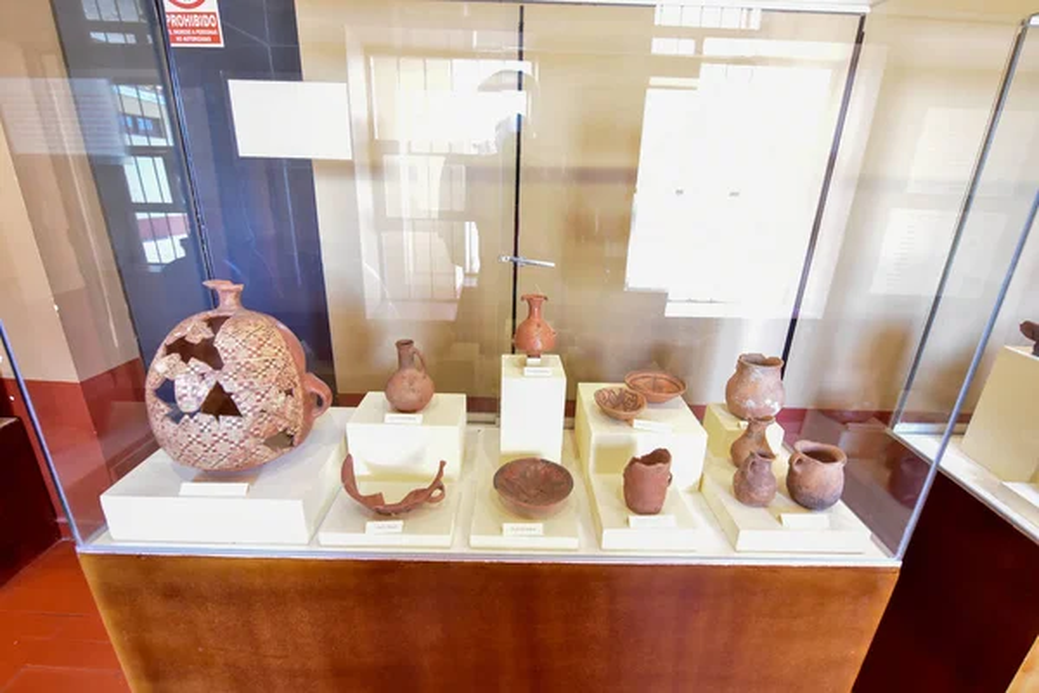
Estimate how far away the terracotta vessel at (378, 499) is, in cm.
95.4
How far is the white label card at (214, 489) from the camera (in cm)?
89.4
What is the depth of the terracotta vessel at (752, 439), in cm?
106.1
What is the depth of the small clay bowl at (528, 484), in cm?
102.0
